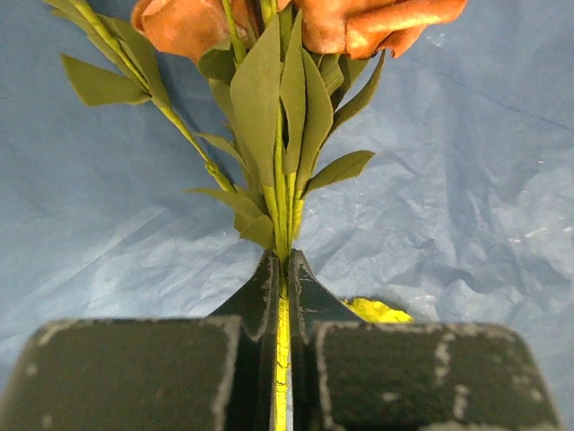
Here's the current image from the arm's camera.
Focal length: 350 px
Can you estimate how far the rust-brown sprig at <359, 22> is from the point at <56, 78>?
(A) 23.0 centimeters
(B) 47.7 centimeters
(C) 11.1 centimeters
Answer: C
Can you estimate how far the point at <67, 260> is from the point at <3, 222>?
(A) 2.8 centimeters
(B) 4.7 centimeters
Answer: A
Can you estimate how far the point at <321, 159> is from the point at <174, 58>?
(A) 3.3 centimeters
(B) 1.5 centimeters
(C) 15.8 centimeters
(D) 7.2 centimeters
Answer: D
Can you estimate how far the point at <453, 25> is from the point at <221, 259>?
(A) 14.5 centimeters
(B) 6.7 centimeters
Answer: A
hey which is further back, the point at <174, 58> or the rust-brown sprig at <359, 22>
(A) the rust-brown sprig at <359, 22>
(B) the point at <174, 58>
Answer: B
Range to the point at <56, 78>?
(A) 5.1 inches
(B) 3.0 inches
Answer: A
